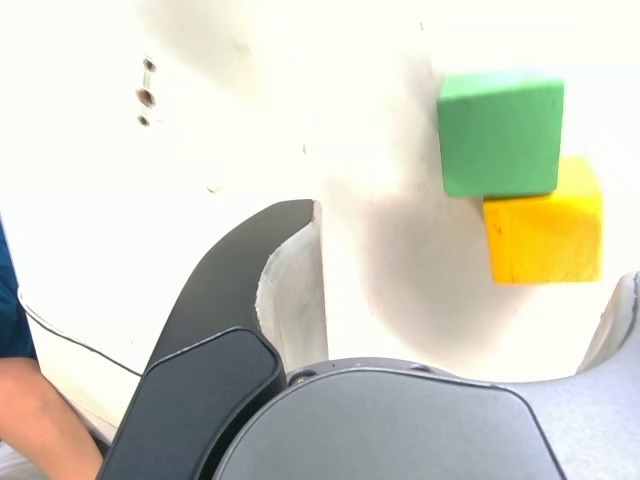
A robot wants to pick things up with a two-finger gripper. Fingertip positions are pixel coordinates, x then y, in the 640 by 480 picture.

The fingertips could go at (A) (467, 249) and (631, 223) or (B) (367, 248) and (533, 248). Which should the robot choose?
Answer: A

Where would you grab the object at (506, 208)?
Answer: [[429, 178], [624, 147]]

